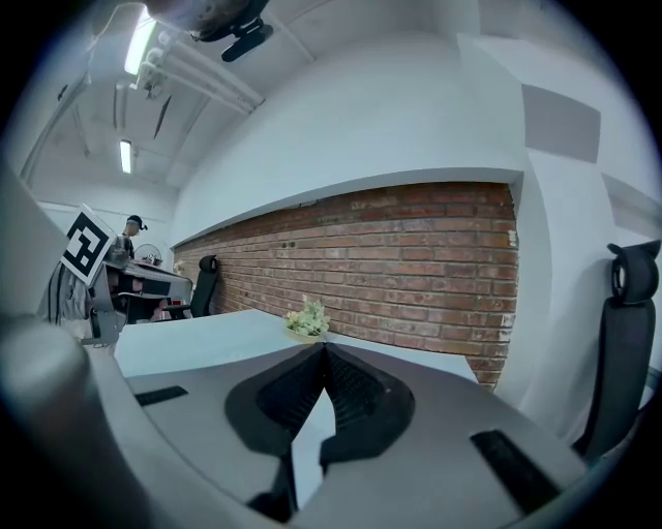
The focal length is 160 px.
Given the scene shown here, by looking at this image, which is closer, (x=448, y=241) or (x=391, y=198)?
(x=448, y=241)

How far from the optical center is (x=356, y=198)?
700mm

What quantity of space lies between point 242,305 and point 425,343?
1.21 meters

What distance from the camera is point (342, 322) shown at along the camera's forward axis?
2.282 feet

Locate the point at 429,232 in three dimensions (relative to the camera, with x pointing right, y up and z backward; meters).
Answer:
(0.391, 0.130, -0.540)

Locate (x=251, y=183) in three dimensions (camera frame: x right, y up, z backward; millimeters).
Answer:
(-531, 571, -937)

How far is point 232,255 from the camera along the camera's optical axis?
4.064 ft

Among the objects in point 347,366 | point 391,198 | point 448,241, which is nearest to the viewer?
point 347,366

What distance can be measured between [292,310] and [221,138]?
2.48 metres

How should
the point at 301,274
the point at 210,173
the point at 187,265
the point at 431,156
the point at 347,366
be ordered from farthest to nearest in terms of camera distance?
1. the point at 187,265
2. the point at 210,173
3. the point at 301,274
4. the point at 431,156
5. the point at 347,366

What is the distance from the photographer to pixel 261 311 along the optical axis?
3.188 feet

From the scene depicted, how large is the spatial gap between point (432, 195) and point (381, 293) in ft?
1.51

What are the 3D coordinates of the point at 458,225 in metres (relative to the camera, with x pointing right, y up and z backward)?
(0.493, 0.154, -0.485)

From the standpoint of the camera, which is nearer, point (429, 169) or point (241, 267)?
point (429, 169)

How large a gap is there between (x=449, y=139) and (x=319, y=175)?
54.6cm

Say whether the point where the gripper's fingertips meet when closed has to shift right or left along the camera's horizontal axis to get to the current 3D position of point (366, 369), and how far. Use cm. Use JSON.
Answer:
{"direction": "right", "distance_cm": 2.7}

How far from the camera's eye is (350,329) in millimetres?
676

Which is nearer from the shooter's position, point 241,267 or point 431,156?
point 431,156

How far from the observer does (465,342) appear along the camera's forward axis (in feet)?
1.44

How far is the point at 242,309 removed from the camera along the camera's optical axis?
43.72 inches

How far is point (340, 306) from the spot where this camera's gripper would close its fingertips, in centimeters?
61.9

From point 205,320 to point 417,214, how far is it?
1125 millimetres

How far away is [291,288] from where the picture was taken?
0.86 meters

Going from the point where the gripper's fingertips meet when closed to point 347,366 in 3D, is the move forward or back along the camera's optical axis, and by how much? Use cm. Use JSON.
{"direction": "back", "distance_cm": 2.3}

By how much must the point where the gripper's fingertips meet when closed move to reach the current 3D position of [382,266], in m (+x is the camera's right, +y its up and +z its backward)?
(0.227, 0.054, -0.521)

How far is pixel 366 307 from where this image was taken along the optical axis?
0.65 metres

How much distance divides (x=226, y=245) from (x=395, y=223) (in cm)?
144.6
